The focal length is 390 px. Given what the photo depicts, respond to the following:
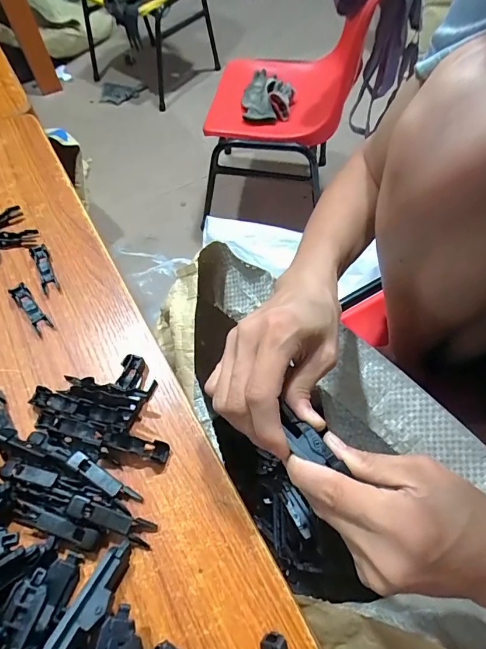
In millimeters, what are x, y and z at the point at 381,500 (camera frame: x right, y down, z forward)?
(65, 83, 184)

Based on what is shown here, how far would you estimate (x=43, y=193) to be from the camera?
1.325 ft

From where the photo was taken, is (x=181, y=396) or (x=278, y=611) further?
(x=181, y=396)

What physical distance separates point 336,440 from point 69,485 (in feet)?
0.558

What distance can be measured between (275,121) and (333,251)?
85.0cm

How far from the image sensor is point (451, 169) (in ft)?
0.671

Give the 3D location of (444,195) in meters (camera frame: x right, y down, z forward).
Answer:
(0.111, -0.071, 0.216)

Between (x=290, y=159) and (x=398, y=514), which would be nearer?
(x=398, y=514)

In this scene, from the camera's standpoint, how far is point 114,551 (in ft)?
0.757

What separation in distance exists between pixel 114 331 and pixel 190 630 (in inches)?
8.25

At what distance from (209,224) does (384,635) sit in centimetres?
87.7

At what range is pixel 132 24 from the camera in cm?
147.6

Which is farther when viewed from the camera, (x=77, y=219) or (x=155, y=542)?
(x=77, y=219)

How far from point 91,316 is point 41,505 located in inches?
5.75

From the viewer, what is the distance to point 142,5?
145.8 cm

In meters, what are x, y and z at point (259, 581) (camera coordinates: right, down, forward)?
(0.010, 0.153, 0.234)

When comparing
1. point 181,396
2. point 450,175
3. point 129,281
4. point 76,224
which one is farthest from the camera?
point 129,281

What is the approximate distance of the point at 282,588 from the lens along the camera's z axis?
23.2cm

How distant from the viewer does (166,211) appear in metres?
1.240

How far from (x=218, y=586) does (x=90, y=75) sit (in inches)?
90.58

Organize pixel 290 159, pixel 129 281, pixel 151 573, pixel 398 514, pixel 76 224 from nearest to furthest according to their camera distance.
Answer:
pixel 398 514 < pixel 151 573 < pixel 76 224 < pixel 129 281 < pixel 290 159

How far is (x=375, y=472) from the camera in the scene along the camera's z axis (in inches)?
8.21

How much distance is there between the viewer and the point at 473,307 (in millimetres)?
290
